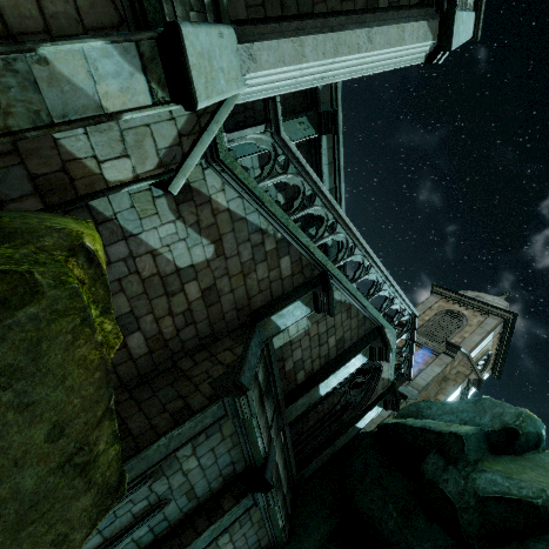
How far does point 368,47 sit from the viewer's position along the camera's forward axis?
6930 mm

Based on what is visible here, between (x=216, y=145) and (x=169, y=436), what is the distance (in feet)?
16.1

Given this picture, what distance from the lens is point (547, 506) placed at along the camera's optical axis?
7.12 metres

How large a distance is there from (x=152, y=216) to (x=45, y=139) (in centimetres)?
202

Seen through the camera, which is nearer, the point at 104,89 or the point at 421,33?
the point at 104,89

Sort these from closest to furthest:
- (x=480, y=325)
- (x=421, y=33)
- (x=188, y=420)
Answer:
(x=188, y=420) < (x=421, y=33) < (x=480, y=325)

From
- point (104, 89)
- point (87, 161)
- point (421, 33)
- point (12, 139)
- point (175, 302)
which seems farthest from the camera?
point (421, 33)

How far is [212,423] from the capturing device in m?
6.59

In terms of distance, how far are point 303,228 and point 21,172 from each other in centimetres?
855

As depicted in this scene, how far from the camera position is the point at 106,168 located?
5.11 meters

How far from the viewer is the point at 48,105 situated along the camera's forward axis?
3.70 m

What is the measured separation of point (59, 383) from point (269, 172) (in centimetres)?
596

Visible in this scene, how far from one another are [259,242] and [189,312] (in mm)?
2041

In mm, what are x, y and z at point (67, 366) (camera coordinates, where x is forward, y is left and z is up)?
(2458, 1344, -605)

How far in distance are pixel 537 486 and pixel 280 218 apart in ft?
26.0

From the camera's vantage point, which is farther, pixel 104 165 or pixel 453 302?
pixel 453 302

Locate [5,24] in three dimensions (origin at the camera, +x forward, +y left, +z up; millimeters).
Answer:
(3606, 2391, 2211)

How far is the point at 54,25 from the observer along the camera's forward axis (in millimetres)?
3837

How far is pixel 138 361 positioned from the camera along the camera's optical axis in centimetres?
707

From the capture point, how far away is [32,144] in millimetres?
4549

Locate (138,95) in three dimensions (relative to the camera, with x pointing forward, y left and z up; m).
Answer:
(4.15, 1.43, 1.86)

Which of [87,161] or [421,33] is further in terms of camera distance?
[421,33]

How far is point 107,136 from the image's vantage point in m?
5.02
